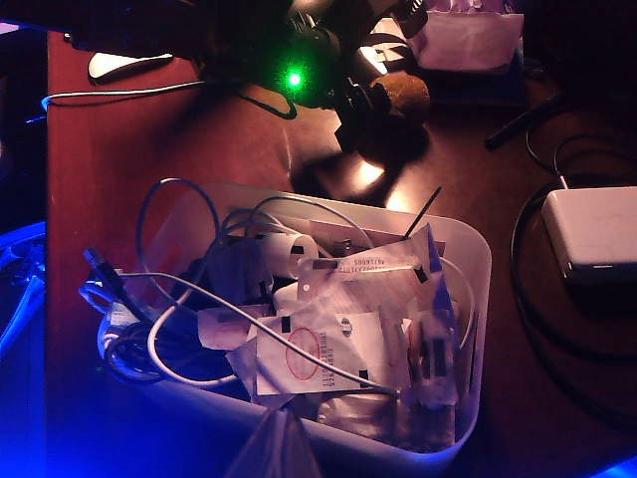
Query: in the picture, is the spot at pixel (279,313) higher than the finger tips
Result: Yes.
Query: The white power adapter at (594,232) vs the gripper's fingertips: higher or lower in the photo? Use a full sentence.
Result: The white power adapter at (594,232) is higher in the photo.
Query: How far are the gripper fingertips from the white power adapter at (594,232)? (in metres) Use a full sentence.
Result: The white power adapter at (594,232) is located 0.340 m from the end effector's fingertips.
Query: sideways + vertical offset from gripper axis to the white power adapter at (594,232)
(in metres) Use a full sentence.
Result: To line the gripper up with the white power adapter at (594,232) in its own frame, it should move 0.214 m right and 0.100 m down.
